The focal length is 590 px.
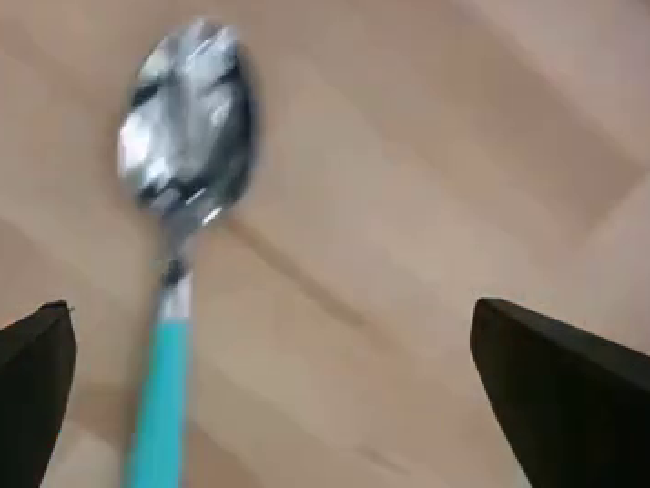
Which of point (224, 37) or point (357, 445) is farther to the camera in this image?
point (357, 445)

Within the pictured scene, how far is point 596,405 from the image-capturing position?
84 mm

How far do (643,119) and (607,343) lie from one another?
134 mm

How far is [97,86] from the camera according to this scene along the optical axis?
0.523ft

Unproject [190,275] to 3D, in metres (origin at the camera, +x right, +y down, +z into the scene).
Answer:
(-0.042, 0.010, 0.181)

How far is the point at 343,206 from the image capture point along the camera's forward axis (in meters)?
0.186

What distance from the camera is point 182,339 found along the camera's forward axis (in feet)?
0.587

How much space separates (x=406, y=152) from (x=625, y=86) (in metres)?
0.071

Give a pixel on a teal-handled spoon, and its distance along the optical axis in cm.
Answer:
(177, 228), 17.1 cm

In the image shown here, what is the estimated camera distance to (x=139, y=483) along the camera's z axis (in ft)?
0.609

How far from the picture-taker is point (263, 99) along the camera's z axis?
172mm

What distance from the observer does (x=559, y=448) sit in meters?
0.091

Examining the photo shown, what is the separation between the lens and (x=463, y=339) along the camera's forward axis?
0.209 meters

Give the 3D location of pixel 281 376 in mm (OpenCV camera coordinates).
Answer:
(-15, 43, 197)

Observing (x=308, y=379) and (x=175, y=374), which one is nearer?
(x=175, y=374)

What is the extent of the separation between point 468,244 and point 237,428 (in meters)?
0.097

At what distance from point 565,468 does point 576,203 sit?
0.131 meters

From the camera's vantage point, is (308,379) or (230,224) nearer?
(230,224)
